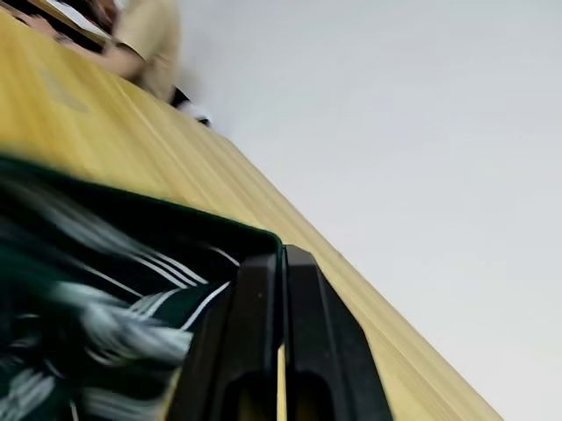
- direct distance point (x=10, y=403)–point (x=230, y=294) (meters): 0.17
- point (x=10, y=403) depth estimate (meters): 0.14
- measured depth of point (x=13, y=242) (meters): 0.15
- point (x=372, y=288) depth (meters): 0.73
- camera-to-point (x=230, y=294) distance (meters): 0.07
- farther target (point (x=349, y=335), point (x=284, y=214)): point (x=284, y=214)
